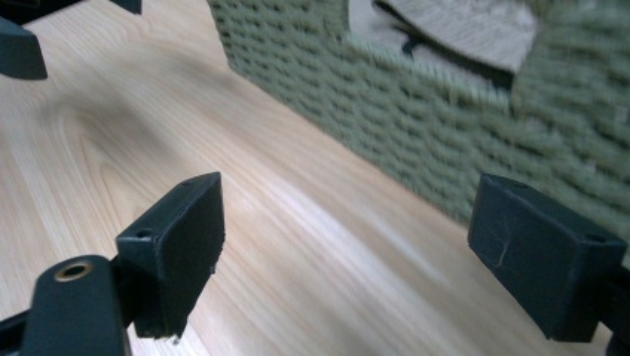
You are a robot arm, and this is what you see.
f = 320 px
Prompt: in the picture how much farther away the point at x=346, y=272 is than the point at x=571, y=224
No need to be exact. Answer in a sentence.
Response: The point at x=346, y=272 is 86 mm farther back.

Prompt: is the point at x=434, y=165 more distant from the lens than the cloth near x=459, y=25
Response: no

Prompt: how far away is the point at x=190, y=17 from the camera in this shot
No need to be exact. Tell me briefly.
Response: About 370 mm from the camera.

